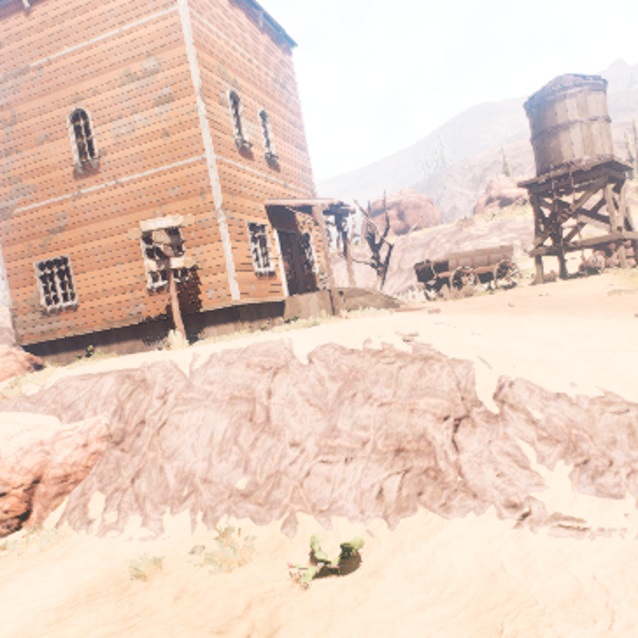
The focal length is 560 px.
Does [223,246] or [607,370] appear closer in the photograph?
[607,370]

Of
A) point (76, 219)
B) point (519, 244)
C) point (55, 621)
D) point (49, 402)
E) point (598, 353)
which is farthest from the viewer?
point (519, 244)

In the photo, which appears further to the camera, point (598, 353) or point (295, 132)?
point (295, 132)

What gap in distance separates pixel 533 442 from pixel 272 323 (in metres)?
12.0

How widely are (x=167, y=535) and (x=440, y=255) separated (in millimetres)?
30161

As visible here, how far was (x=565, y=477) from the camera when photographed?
230 inches

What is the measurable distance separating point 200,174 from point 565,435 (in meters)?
12.4

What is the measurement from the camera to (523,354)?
308 inches

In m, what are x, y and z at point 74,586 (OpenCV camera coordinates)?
(-2.83, 3.12, 6.58)

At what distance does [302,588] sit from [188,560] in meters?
1.90

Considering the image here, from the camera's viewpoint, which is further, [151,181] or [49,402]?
[151,181]

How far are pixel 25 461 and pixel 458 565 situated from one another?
6.89m

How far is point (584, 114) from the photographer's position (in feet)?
58.0

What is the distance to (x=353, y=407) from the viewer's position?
7.70 m

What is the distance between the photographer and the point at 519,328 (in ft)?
32.9

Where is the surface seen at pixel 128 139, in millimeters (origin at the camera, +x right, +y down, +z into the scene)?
(-5365, -5082, 16390)

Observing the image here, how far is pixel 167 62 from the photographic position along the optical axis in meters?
15.8

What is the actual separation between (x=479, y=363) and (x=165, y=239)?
9.06m

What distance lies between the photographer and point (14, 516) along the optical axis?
28.7ft

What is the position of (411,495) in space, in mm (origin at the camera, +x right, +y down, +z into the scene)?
(1073, 2041, 6377)

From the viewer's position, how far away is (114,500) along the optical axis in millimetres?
8512

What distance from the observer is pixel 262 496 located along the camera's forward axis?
7.27m

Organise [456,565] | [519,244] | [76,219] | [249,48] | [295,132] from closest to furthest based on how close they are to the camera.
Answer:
[456,565]
[76,219]
[249,48]
[295,132]
[519,244]
